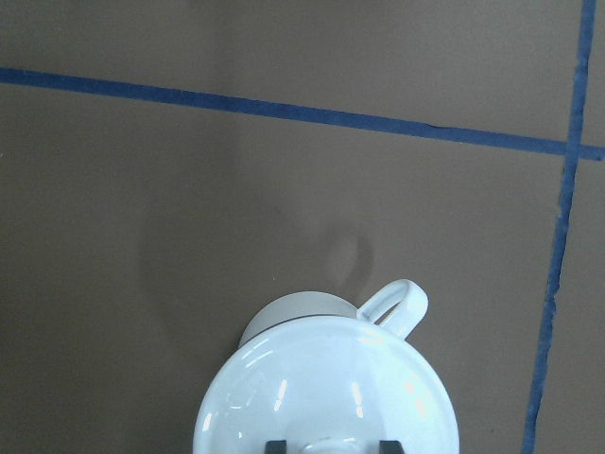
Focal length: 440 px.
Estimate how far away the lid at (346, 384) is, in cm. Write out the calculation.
Real span ≈ 9.9 cm
Edges: (211, 384), (441, 384)
Apparent span = 441 − 211 = 230 px
Depth = focal length × real span ÷ apparent span = 440 × 9.9 ÷ 230 = 18.9 cm
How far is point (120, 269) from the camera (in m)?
0.294
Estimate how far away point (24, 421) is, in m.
0.297
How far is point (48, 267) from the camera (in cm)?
29.2
